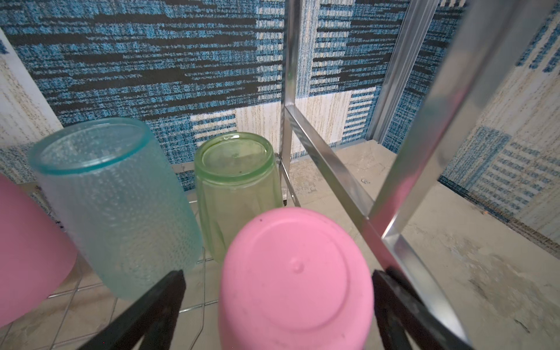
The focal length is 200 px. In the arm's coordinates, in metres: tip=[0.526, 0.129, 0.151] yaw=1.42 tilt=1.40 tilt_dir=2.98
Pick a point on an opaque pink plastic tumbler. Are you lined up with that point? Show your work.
Opaque pink plastic tumbler: pixel (296, 288)
Spot straight below the gripper: (274, 285)
Error right in the picture ≈ 0.007 m
Error up in the picture ≈ -0.012 m
Picture right, in the arm's axes = (cos(yaw), sin(yaw)) = (cos(1.42), sin(1.42)) = (0.150, 0.989)
Picture up, in the arm's axes = (-sin(yaw), cos(yaw)) = (-0.989, 0.150)
Move = error right × picture right + error up × picture up = 0.007 × (0.150, 0.989) + (-0.012) × (-0.989, 0.150) = (0.013, 0.005) m
Target = tip + move = (0.526, 0.129) + (0.013, 0.005) = (0.539, 0.134) m
Distance to move = √(0.013² + 0.005²) = 0.014 m
Lined up (within 0.02 m)? 0.014 < 0.02, so yes
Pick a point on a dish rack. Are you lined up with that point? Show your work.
Dish rack: pixel (500, 24)
Spot straight below the gripper: (274, 285)
Error right in the picture ≈ 0.053 m
Error up in the picture ≈ 0.011 m
Picture right, in the arm's axes = (cos(yaw), sin(yaw)) = (cos(1.42), sin(1.42)) = (0.150, 0.989)
Picture up, in the arm's axes = (-sin(yaw), cos(yaw)) = (-0.989, 0.150)
Move = error right × picture right + error up × picture up = 0.053 × (0.150, 0.989) + 0.011 × (-0.989, 0.150) = (-0.003, 0.054) m
Target = tip + move = (0.526, 0.129) + (-0.003, 0.054) = (0.523, 0.183) m
Distance to move = √((-0.003)² + 0.054²) = 0.054 m
Lined up (within 0.02 m)? 0.054 ≥ 0.02, so no
